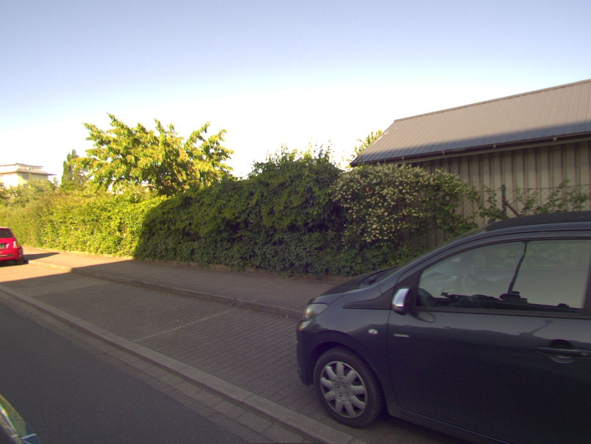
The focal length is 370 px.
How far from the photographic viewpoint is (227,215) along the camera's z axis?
8546 mm

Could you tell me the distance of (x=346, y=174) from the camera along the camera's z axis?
7.82m

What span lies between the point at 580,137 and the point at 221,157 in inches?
498

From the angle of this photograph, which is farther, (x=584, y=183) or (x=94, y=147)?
(x=94, y=147)

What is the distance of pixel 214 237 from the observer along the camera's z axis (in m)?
9.35

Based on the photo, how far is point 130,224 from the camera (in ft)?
39.1

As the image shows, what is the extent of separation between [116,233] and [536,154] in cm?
1249

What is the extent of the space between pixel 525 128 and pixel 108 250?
13.2 meters

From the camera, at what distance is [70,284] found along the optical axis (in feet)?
30.3

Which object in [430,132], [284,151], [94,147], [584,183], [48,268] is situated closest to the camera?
[584,183]

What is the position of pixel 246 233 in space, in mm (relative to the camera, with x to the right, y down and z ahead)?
(-1191, 263, 9005)

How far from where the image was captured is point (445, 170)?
673cm

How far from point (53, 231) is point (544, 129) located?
65.2 ft

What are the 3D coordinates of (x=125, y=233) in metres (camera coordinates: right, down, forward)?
(-5.92, 0.38, 12.77)

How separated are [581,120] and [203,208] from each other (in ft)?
26.2

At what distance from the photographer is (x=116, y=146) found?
13.3 m

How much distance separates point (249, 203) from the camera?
8469 mm

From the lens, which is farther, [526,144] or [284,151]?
[284,151]

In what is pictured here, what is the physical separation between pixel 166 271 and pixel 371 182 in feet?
20.0

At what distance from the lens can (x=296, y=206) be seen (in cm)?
739

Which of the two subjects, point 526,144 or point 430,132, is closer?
point 526,144

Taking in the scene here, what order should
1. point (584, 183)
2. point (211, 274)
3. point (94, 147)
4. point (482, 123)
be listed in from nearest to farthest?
1. point (584, 183)
2. point (482, 123)
3. point (211, 274)
4. point (94, 147)

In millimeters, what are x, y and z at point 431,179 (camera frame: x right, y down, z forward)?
(2177, -657, 5930)
